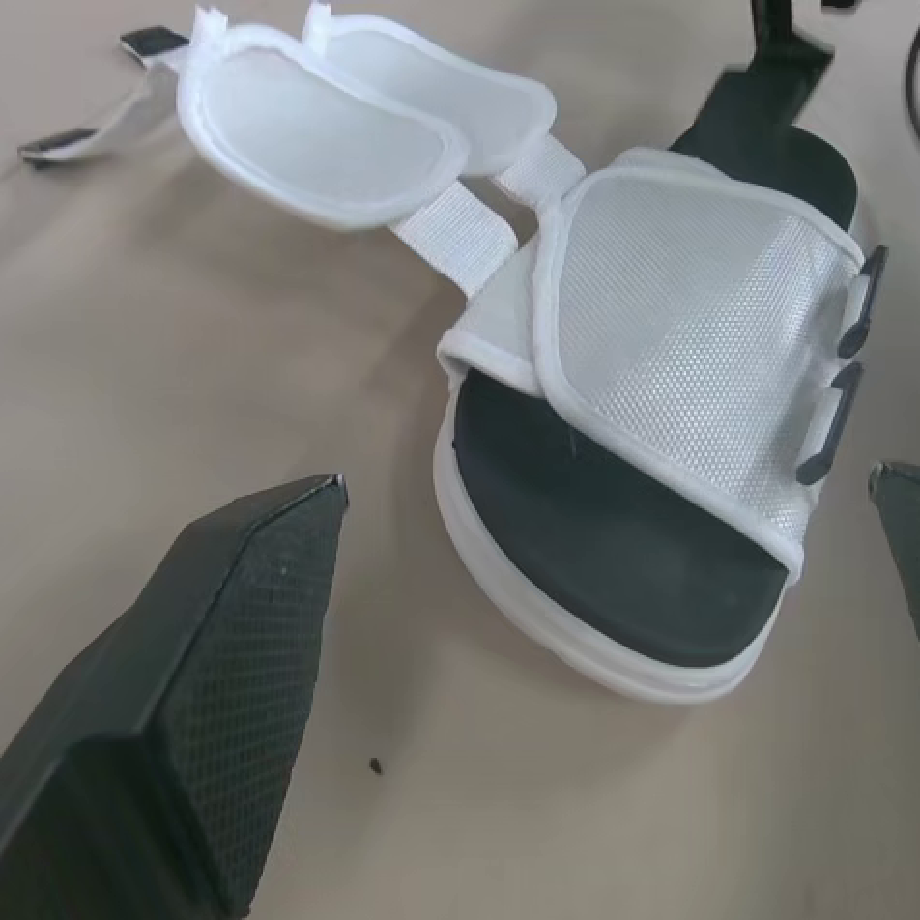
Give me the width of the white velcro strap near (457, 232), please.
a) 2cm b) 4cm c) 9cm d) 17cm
a
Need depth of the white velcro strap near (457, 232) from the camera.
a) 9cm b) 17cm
b
